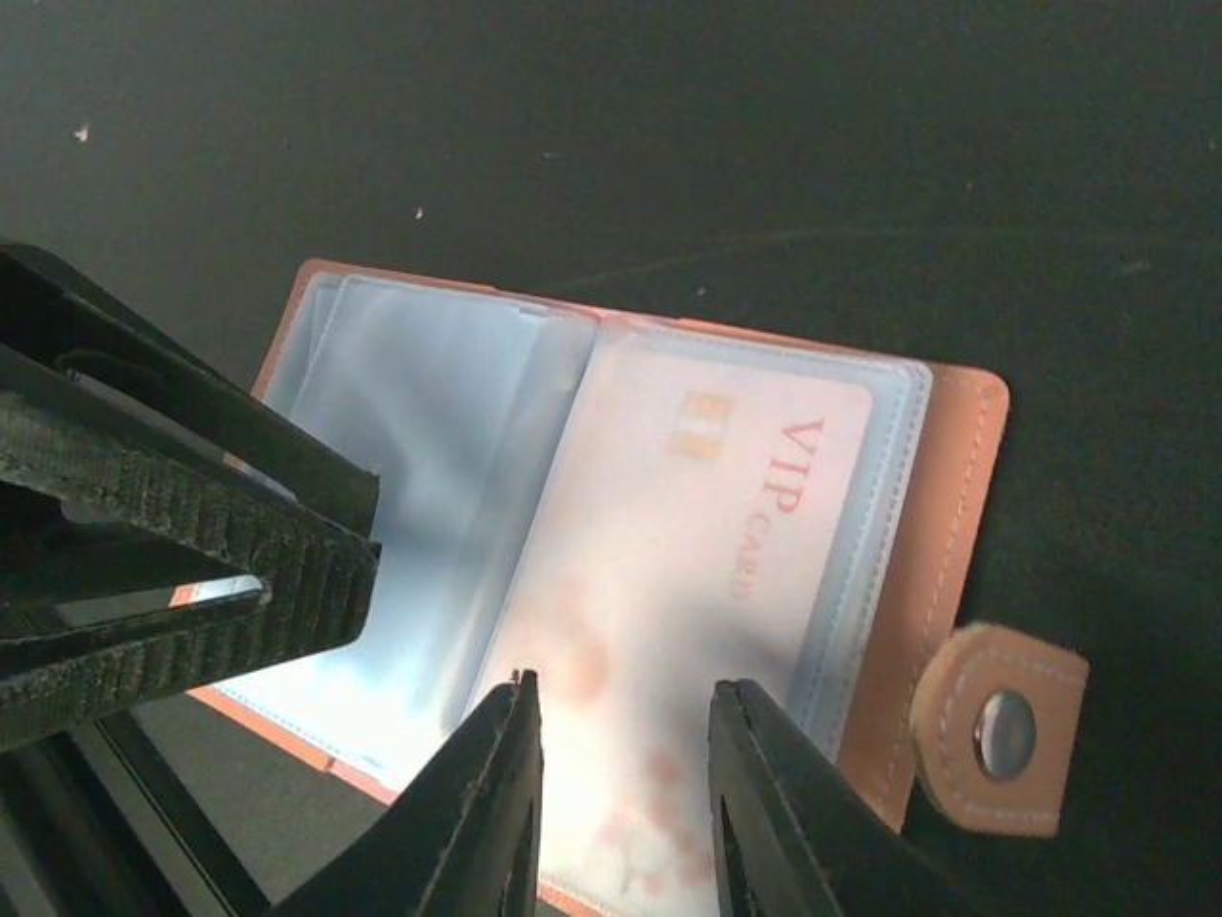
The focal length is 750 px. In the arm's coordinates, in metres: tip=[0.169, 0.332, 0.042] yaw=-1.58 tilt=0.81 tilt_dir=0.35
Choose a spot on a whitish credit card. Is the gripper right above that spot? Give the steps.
Whitish credit card: at (707, 554)
Where the gripper would land: (678, 715)
Error right in the image ≈ 0.006 m
Error up in the image ≈ 0.025 m
Image right, in the arm's axes = (cos(yaw), sin(yaw)) = (cos(-1.58), sin(-1.58)) = (-0.009, -1.000)
Image up, in the arm's axes = (-sin(yaw), cos(yaw)) = (1.000, -0.009)
Move = error right × image right + error up × image up = 0.006 × (-0.009, -1.000) + 0.025 × (1.000, -0.009) = (0.025, -0.006) m
Goal = tip + move = (0.169, 0.332) + (0.025, -0.006) = (0.194, 0.326) m
Length of the move = √(0.025² + (-0.006)²) = 0.026 m
Lined up (within 0.02 m)? 0.026 ≥ 0.02, so no
